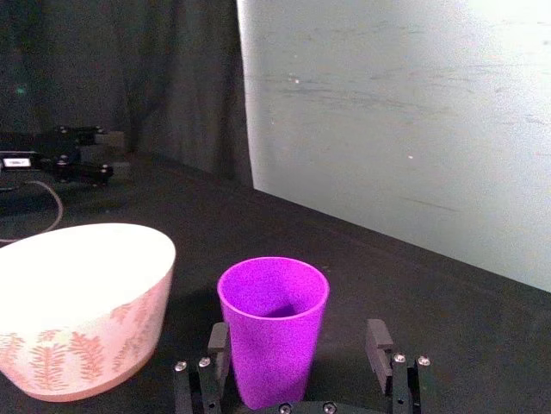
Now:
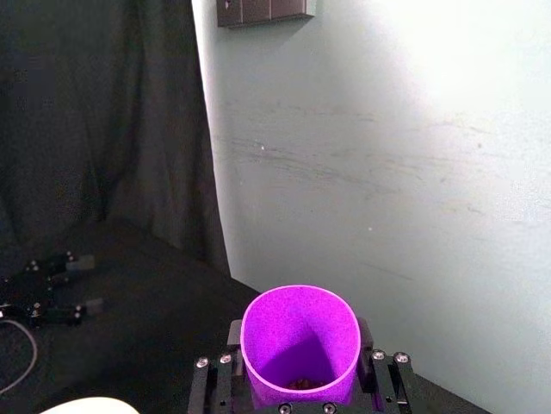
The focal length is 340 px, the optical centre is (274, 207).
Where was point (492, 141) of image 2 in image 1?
out of view
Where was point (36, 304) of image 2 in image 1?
[63, 156]
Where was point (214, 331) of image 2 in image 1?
[243, 224]
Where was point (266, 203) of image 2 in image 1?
[298, 143]
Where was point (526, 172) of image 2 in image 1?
out of view
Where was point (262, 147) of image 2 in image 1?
[296, 81]
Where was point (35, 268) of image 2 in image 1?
[63, 131]
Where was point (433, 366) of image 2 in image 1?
hidden
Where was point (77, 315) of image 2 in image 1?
[103, 170]
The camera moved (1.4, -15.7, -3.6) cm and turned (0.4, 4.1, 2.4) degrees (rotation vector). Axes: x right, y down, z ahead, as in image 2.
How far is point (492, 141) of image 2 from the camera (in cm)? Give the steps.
In image 1: out of view, so can't triangulate
Depth by eye ≈ 55.8 cm
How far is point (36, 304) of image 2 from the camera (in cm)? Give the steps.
In image 1: (63, 156)
Lens distortion: small
Without the rotation = (63, 156) rotated by (-0.4, -4.1, -2.4) degrees = (26, 166)
Disparity in y = 166 - 304 = -138 px
Pixels from centre = 166 - 207 = -41 px
Depth = (focal length × move down - pixels from centre × move ahead) / disparity = (340 × (-15.7) - (-41) × (-3.6)) / (-138) = (-5338 - 147.6) / (-138) = -5485.6 / (-138) = 39.8 cm
